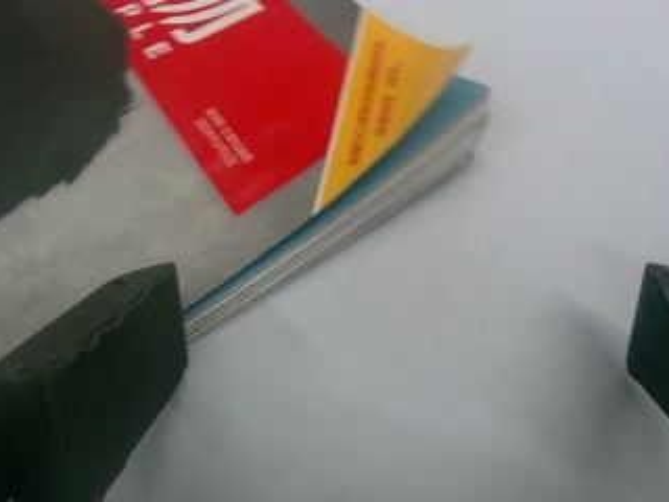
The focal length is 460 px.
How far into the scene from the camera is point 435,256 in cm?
10.9

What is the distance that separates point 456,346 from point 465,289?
14mm

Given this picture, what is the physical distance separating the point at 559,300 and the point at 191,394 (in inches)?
3.23

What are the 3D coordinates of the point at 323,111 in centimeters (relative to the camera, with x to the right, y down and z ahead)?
(-0.3, -3.9, 12.7)

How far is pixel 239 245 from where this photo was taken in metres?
0.112

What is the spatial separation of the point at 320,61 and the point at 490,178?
61 mm

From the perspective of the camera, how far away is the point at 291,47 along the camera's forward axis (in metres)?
0.137

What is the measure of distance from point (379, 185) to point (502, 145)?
1.46 inches

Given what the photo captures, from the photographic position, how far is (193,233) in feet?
0.374

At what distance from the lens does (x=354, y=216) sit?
4.44 inches

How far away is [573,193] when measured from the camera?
114mm

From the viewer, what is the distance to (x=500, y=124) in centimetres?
12.4

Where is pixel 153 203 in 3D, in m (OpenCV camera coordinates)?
(-0.045, -0.012, 0.118)

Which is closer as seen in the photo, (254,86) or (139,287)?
(139,287)

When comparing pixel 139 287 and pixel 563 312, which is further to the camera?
pixel 563 312

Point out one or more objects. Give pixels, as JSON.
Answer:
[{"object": "magazine", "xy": [237, 157]}]

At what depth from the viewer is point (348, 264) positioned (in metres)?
0.109

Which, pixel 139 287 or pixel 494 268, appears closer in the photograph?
pixel 139 287
